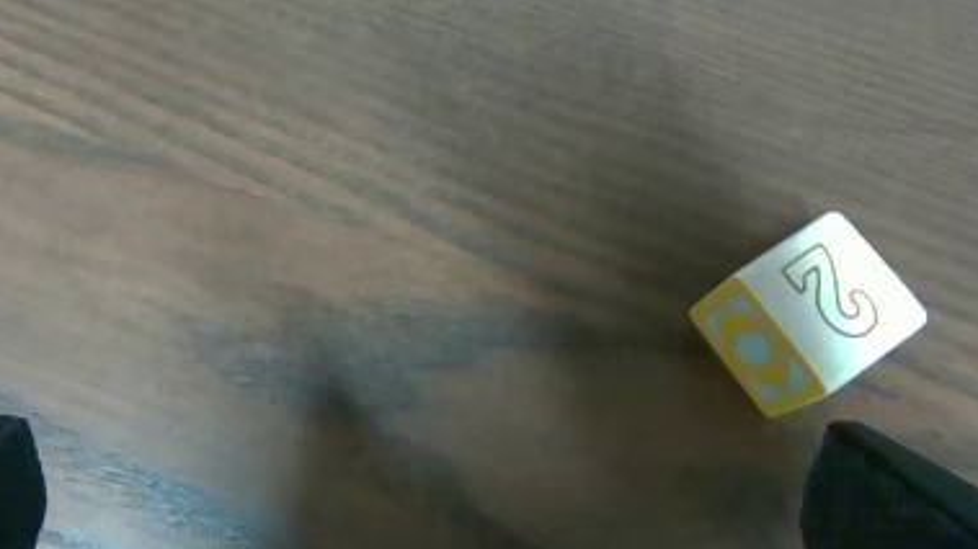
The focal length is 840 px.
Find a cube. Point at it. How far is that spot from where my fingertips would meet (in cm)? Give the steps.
Where the fingertips would meet: at (407, 464), depth ≈ 9.5 cm
Cube: at (814, 310), depth ≈ 17.1 cm
Ahead = object depth − fingertip depth = 17.1 − 9.5 = 7.6 cm
Right of the fingertips ≈ 8.3 cm
Down from the fingertips ≈ -0.4 cm
Distance = √(ahead² + right² + down²) = √(7.6² + 8.3² + (-0.4)²) = 11.3 cm
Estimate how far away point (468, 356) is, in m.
0.196
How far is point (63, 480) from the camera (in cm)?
17.9
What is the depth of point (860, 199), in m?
0.219
